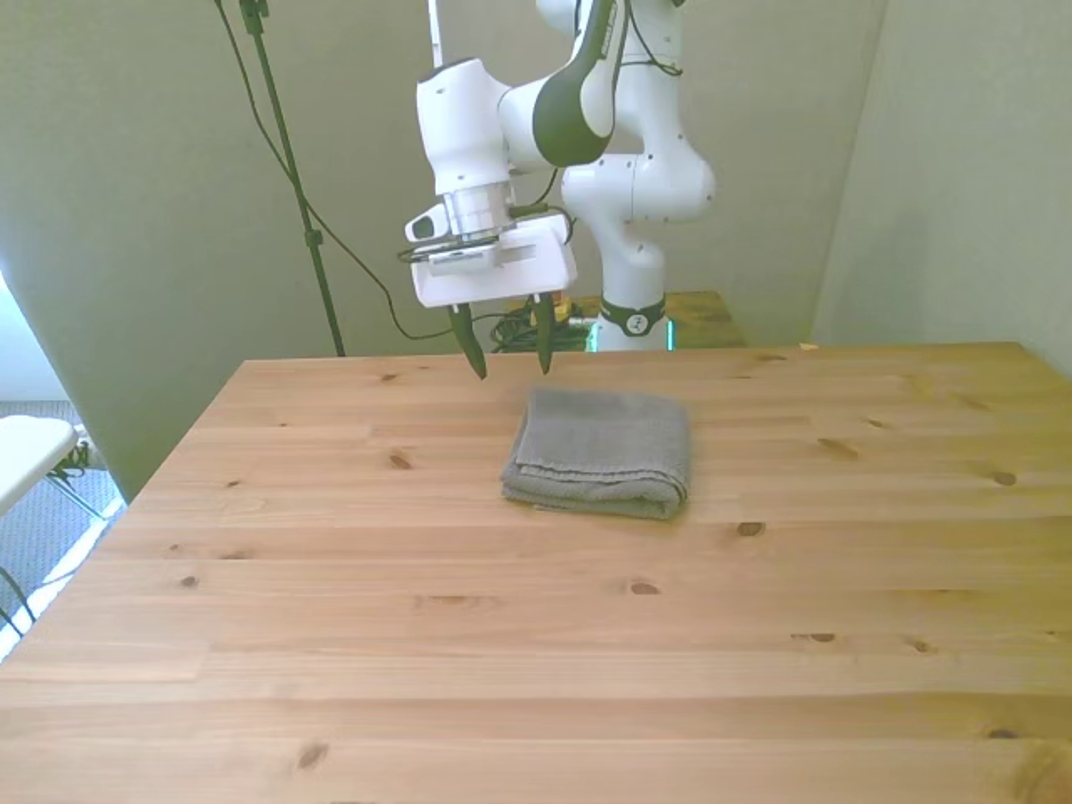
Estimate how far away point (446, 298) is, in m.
0.796
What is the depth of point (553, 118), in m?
0.689
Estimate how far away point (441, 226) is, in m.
0.740
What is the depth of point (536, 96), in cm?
70.4
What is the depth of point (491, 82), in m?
0.736
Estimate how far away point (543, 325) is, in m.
0.773
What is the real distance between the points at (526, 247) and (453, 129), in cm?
14.2
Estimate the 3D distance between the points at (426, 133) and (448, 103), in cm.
4.1
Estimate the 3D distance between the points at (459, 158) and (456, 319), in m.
0.191
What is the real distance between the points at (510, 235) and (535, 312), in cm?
9.1
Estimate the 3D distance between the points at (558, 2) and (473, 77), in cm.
20.4
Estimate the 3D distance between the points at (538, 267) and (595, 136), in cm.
14.9
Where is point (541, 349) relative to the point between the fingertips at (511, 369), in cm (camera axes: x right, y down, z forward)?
3.7, -2.2, -3.9
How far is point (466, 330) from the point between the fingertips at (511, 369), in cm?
7.2
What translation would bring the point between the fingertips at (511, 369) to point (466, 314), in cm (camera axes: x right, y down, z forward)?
-5.4, -6.6, -1.4
